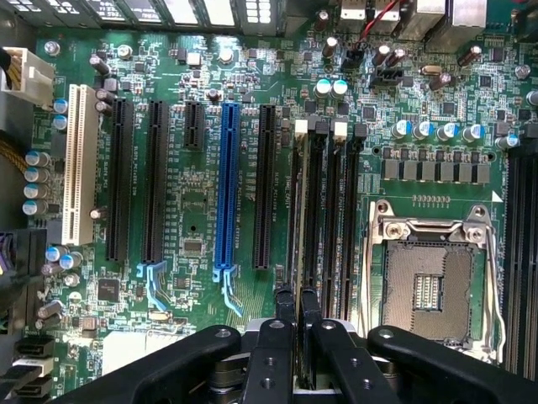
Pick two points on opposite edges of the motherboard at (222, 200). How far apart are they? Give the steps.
Real size ≈ 27.0 cm
Edges: (27, 213), (507, 182)
Size in pixels = √((507 − 27)² + (213 − 182)²) = 481 px
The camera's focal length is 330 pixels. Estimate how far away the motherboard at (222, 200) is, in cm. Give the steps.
Depth = focal length × real size ÷ size in pixels = 330 × 27.0 ÷ 481 = 18.5 cm
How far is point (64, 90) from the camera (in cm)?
18.8
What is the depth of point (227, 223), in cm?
18.1
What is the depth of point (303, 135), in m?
0.174
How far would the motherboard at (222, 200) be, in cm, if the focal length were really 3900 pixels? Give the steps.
Depth = focal length × real size ÷ size in pixels = 3900 × 27.0 ÷ 481 = 218.9 cm
